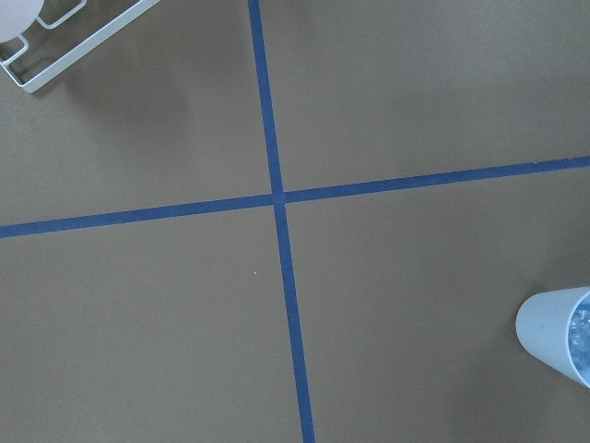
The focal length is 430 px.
Q1. Can you tell how far the point at [88, 292] is from the camera?
[A] 7.8 centimeters [B] 36.4 centimeters [C] 3.6 centimeters [D] 16.8 centimeters
A1. B

Q2. Can you tell how far the point at [5, 423] is from the camera?
[A] 150.8 centimeters [B] 57.3 centimeters [C] 92.9 centimeters [D] 35.3 centimeters
A2. D

Q3. Can you tell how far the point at [240, 401] is from the camera?
[A] 67.8 centimeters [B] 36.1 centimeters
A3. B

Q4. Can you tell how far the point at [583, 95] is from the camera?
[A] 39.6 centimeters [B] 57.1 centimeters [C] 27.4 centimeters [D] 82.3 centimeters
A4. A

Q5. Can you tell how far the point at [206, 315] is from the camera?
[A] 36.6 centimeters [B] 69.5 centimeters
A5. A

